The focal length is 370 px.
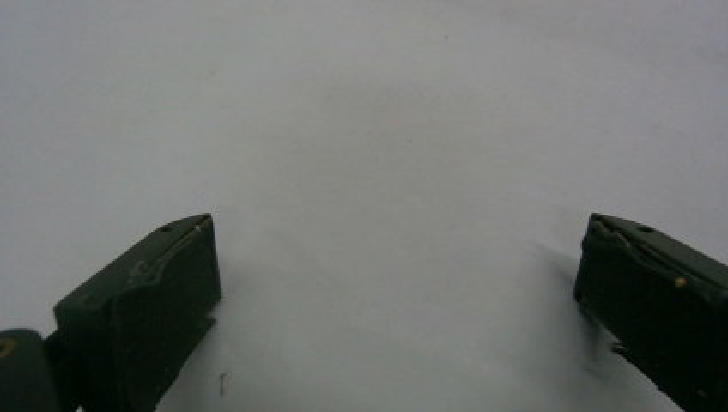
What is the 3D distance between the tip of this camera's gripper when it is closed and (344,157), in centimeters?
2.7

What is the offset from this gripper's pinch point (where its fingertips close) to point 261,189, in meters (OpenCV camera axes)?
(-0.040, -0.011, 0.001)

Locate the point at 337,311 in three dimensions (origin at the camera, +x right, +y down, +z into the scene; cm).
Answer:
(-0.7, 2.8, 9.7)

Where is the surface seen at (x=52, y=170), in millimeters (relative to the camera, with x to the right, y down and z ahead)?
(-98, -11, 116)

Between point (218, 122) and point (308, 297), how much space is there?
6.7 centimetres

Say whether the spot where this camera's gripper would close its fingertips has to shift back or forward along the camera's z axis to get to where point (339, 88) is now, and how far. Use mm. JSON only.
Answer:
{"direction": "forward", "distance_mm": 19}

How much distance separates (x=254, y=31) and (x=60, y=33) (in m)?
0.08

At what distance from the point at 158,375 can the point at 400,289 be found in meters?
0.06

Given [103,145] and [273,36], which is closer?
[103,145]

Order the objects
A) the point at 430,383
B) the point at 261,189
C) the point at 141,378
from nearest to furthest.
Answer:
the point at 141,378
the point at 430,383
the point at 261,189

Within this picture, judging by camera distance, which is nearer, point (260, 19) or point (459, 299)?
point (459, 299)

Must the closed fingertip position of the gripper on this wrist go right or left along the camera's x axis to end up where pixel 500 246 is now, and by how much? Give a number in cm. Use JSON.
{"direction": "right", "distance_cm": 3.0}

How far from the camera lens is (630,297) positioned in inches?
2.77

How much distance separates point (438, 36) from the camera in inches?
5.61

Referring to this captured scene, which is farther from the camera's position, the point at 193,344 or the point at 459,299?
the point at 459,299

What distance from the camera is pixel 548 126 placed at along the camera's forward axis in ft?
0.40

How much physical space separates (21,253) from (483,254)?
129mm

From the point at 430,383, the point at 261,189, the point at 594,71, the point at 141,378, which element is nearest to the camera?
the point at 141,378

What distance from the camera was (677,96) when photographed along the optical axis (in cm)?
12.9

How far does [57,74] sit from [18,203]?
53 millimetres

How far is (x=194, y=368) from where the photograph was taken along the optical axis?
9.1cm

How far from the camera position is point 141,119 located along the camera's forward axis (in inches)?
4.94

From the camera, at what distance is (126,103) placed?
129 millimetres

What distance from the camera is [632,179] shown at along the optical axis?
0.374ft

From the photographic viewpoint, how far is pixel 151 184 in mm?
114

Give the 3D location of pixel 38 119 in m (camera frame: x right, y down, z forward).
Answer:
(-0.110, -0.029, 0.126)

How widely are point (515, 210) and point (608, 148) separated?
0.04 m
